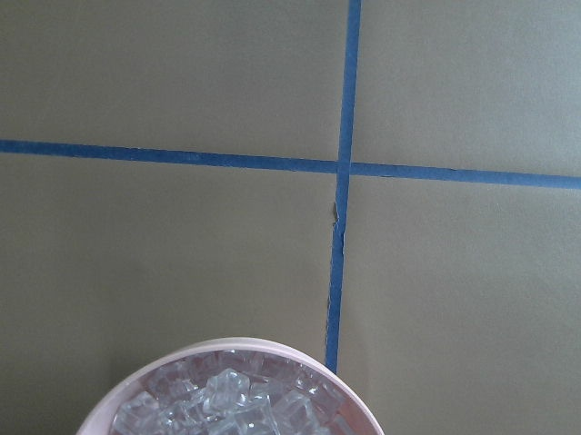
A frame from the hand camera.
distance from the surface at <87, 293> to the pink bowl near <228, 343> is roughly 6.1 in
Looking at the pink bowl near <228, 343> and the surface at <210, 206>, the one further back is the surface at <210, 206>.
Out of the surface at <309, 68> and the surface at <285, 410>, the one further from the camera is the surface at <309, 68>.
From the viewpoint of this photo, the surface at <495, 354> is 13.9 in away.
